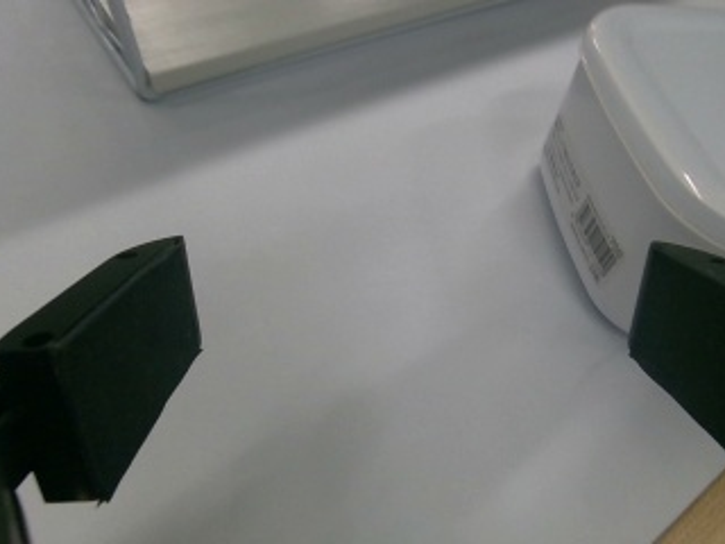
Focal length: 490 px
Query: Guess how far the container at (719, 148) is from the lens. Tell me briefly.
Result: Approximately 14 centimeters.
Query: dist the surface at (655, 452) to the container at (719, 148)? Tell me briefly.
Result: My estimate is 9 centimeters.
Query: Compute the norm of the vector from the surface at (359, 171) to the surface at (553, 164). Tell me briefly.
Result: About 8 centimeters.
Query: does the surface at (411, 456) sit closer to the lens than the surface at (553, 164) does
Result: yes
